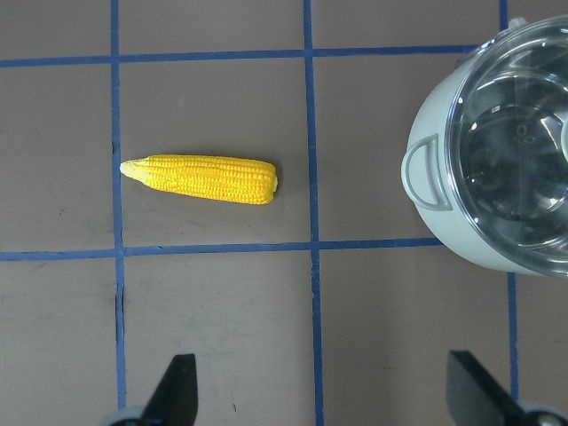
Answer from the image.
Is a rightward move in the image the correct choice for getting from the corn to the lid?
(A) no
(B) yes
B

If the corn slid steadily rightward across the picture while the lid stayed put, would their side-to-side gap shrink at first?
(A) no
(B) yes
B

